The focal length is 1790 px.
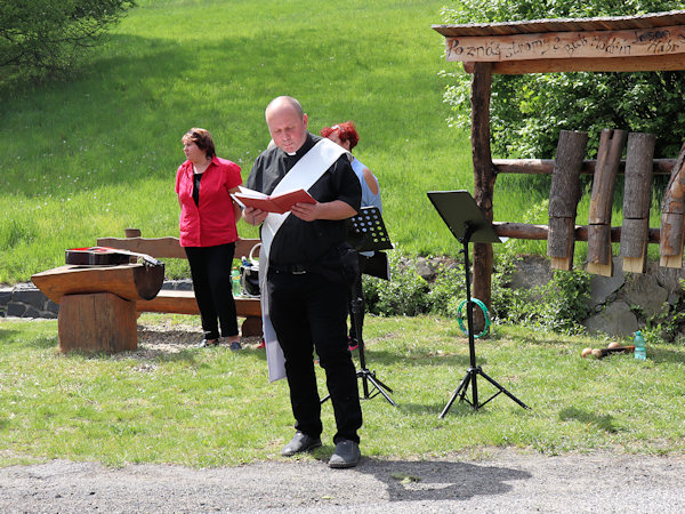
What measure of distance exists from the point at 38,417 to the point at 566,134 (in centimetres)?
625

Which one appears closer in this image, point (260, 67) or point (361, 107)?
point (361, 107)

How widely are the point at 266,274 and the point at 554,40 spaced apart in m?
6.84

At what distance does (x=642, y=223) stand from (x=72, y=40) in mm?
35601

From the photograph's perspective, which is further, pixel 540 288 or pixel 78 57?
pixel 78 57

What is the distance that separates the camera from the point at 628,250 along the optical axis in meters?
16.6

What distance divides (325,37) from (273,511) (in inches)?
1855

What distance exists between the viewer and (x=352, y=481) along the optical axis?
10.2m

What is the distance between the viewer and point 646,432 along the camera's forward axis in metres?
12.0

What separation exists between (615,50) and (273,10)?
52.2m

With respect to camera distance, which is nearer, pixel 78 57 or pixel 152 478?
pixel 152 478

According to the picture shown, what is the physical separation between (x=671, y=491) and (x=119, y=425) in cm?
483

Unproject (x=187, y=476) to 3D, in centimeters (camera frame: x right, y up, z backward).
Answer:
(-92, -131, -1068)

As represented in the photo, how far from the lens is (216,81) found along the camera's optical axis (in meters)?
47.2

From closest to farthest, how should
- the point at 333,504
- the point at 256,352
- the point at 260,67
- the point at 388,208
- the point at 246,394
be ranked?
1. the point at 333,504
2. the point at 246,394
3. the point at 256,352
4. the point at 388,208
5. the point at 260,67

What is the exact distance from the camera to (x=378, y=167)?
102 feet

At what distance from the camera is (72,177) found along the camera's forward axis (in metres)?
35.7

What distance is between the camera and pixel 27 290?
80.2 feet

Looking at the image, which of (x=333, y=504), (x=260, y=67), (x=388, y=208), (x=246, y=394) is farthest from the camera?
(x=260, y=67)

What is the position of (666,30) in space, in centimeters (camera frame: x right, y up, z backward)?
(284, 199, -1573)

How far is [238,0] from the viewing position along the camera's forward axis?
247 feet

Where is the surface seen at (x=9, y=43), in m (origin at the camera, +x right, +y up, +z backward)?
(-8.58, 5.49, -46.25)

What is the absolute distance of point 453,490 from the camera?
386 inches
